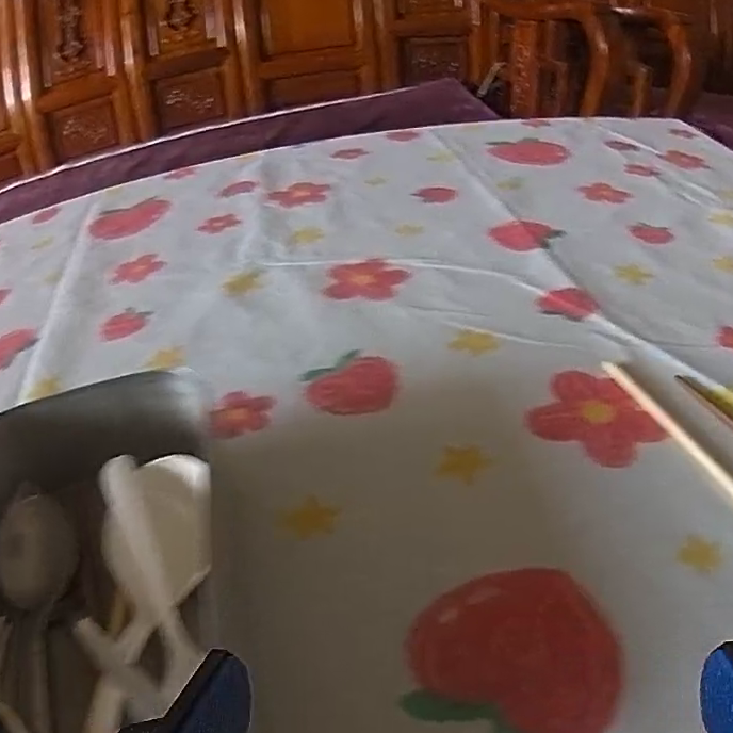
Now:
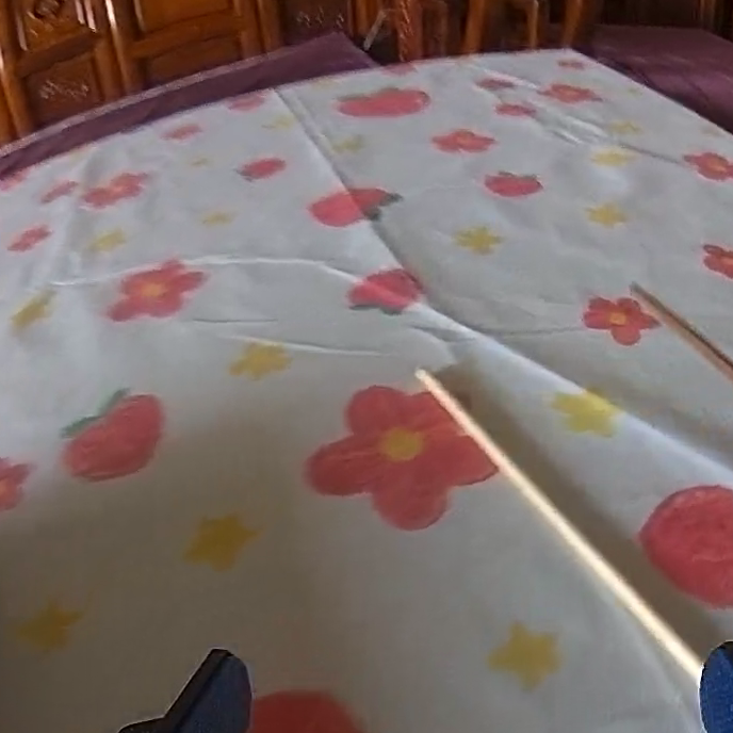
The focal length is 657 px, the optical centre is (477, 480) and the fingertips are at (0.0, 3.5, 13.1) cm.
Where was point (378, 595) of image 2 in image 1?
[593, 508]
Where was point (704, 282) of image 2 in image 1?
out of view
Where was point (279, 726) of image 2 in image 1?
[526, 592]
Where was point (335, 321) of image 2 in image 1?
[530, 320]
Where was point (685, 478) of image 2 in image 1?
out of view
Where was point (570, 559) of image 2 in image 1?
[725, 497]
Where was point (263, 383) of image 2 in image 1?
[480, 358]
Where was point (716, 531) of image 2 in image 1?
out of view
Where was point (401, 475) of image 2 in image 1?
[601, 432]
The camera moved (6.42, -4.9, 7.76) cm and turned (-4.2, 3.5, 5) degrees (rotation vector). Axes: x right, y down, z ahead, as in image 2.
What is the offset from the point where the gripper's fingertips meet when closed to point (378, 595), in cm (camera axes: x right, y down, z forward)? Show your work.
Match in image 1: (593, 508)
Lens distortion: small
Without the rotation = (593, 508) rotated by (4.2, -3.5, -5) degrees = (552, 451)
Parallax in x = 552 - 378 = 174 px
Pixels from centre = 552 - 477 = 75 px
Depth = (focal length · move right - pixels from centre · move ahead) / parallax = (657 · 6.42 - 75 · 7.76) / 174 = (4217.94 - 582) / 174 = 3635.94 / 174 = 20.9 cm
Right of the camera = (x - centre x) · depth / focal length = (378 - 477) · 20.9 / 657 = -3.1 cm
Down from the camera = (y - centre y) · depth / focal length = (595 - 480) · 20.9 / 657 = 3.7 cm
Offset = (right, down, depth) - fingertips = (-3.1, 3.7, 20.9) - (0.0, 3.5, 13.1) = (-3.1, 0.2, 7.8) cm
If I closed now, would that point be between the fingertips? no
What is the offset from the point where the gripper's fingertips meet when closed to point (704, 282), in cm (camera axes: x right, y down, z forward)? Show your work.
Match in image 1: out of view, so can't triangulate
Estimated depth ≈ 31.8 cm
Right of the camera ≈ 11.9 cm
Down from the camera ≈ -10.3 cm
Offset = (right, down, depth) - fingertips = (11.9, -10.3, 31.8) - (0.0, 3.5, 13.1) = (11.9, -13.8, 18.7) cm
If I closed now, would that point be between the fingertips? no
